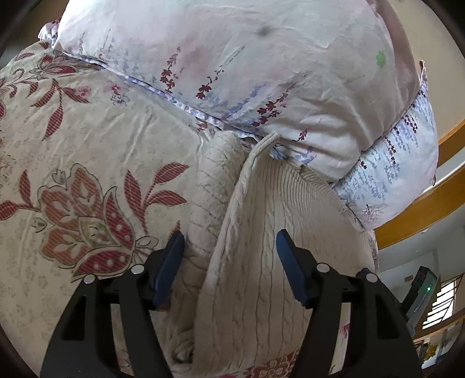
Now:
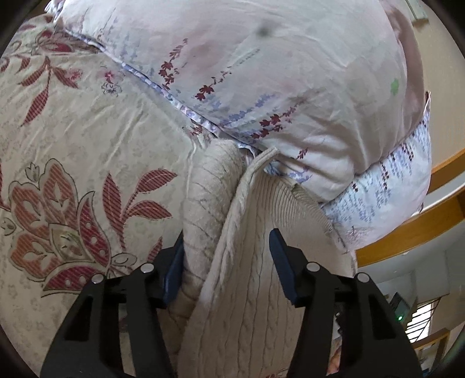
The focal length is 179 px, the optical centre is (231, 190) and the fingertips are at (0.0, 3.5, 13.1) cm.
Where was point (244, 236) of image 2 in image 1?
[253, 213]
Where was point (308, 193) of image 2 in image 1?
[315, 173]
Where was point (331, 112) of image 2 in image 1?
[322, 92]
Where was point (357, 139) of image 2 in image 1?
[354, 114]
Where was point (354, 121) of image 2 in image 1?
[346, 97]
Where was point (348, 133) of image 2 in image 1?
[343, 110]
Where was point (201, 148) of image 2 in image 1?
[208, 141]
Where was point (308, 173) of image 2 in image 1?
[312, 153]
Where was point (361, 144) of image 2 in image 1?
[358, 119]
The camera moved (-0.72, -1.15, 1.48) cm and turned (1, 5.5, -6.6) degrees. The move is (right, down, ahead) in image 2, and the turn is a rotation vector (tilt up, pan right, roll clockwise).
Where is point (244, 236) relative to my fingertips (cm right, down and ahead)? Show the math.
Match in image 1: (253, 213)
Lens distortion: small
With the camera's turn undone = (253, 213) rotated by (-1, -5.5, 6.6) degrees = (233, 217)
Disparity in y = 217 − 236 = -19 px
Pixels from centre = 217 − 190 = 27 px
Depth = (focal length × move down − pixels from centre × move ahead) ÷ disparity = (179 × (-1.15) − 27 × 1.48) ÷ (-19) = (-205.85 − 39.96) ÷ (-19) = -245.81 ÷ (-19) = 12.9 cm
Right of the camera = (x − centre x) × depth ÷ focal length = (244 − 231) × 12.9 ÷ 179 = 0.9 cm
Down from the camera = (y − centre y) × depth ÷ focal length = (236 − 190) × 12.9 ÷ 179 = 3.3 cm
From the fingertips = (right, down, depth) − fingertips = (0.9, 3.3, 12.9) − (0.0, 3.5, 13.1) = (0.9, -0.2, -0.2) cm
Is that point where the fingertips would close? yes
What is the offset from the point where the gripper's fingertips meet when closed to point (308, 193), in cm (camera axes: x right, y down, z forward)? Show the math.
Match in image 1: (315, 173)
Lens distortion: too large to triangulate
Estimated depth ≈ 23.9 cm
Right of the camera ≈ 10.9 cm
Down from the camera ≈ 0.5 cm
From the fingertips = (right, down, depth) − fingertips = (10.9, 0.5, 23.9) − (0.0, 3.5, 13.1) = (10.9, -3.0, 10.8) cm
Is that point where the fingertips would close? no
